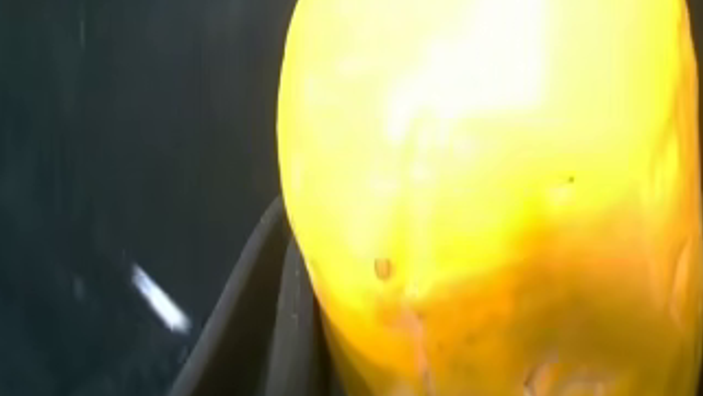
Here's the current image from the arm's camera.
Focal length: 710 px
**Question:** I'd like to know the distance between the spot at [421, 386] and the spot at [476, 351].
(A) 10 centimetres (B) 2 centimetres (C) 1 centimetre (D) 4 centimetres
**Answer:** (C) 1 centimetre

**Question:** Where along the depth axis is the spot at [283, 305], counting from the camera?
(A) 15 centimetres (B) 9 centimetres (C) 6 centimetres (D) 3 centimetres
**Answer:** (B) 9 centimetres

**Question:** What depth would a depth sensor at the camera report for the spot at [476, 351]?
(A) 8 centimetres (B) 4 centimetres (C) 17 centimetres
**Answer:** (A) 8 centimetres

